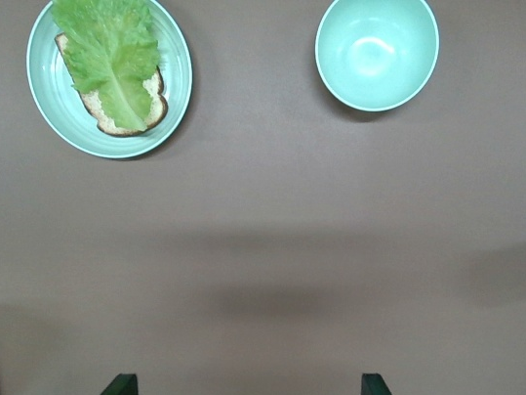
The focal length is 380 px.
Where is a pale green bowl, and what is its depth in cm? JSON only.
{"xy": [376, 51], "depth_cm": 44.9}
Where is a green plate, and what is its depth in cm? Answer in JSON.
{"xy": [178, 60], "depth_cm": 46.1}
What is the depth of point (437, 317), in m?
0.53
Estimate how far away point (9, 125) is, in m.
0.49
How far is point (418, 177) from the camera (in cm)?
49.0
